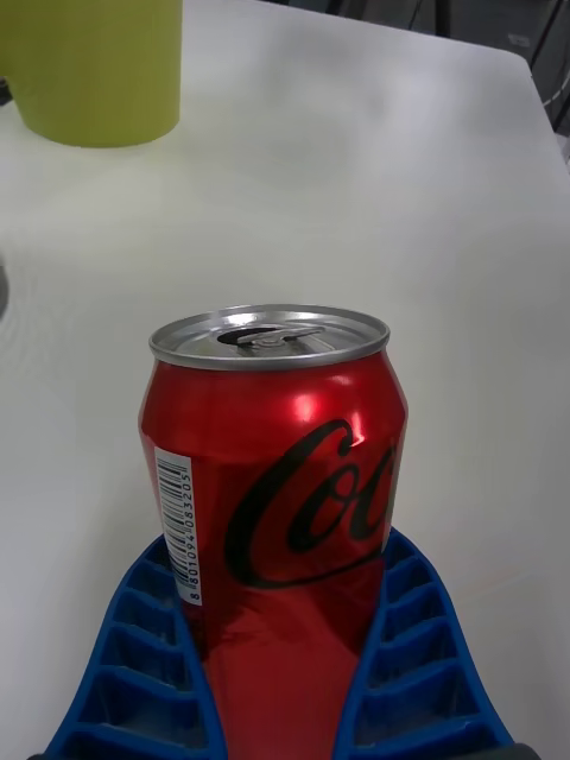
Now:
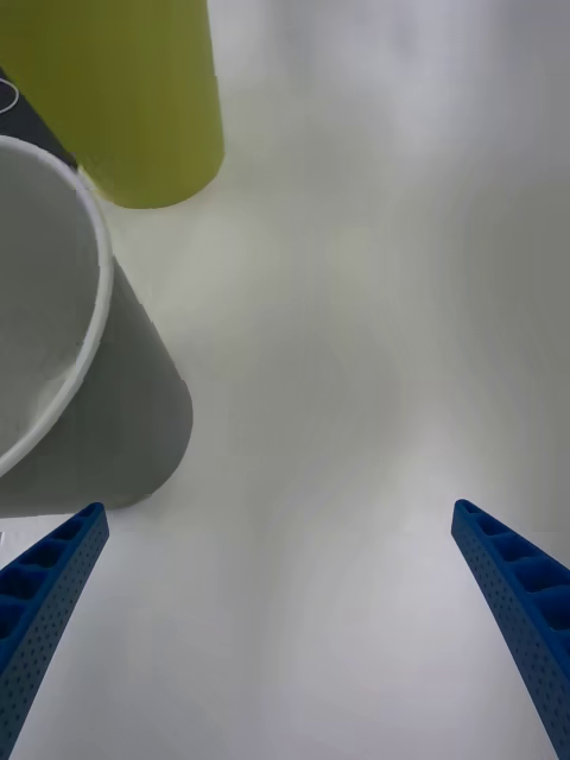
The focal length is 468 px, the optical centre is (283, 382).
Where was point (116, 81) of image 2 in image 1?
out of view
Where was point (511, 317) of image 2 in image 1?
[450, 324]
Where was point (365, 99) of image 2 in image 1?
[331, 131]
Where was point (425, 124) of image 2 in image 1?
[386, 160]
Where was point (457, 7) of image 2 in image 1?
[432, 104]
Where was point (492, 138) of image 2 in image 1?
[450, 184]
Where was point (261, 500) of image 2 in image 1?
[38, 450]
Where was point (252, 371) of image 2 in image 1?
[107, 300]
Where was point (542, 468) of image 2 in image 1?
[471, 497]
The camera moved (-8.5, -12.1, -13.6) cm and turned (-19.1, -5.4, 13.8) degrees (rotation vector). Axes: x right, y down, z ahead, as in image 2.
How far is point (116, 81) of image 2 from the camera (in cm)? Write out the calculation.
Match in image 1: out of view, so can't triangulate
Depth ~ 35.0 cm
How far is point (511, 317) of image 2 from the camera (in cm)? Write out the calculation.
Match in image 1: (450, 324)
Lens distortion: small
With the camera's turn undone = (450, 324) rotated by (19.1, 5.4, -13.8) degrees = (483, 94)
Shift in y = 94 - 317 = -223 px
Pixels from centre = 94 - 382 = -288 px
Depth = (focal length * move down - pixels from centre * move ahead) / shift = (468 * (-12.1) - (-288) * (-13.6)) / (-223) = (-5662.8 - 3916.8) / (-223) = -9579.6 / (-223) = 43.0 cm
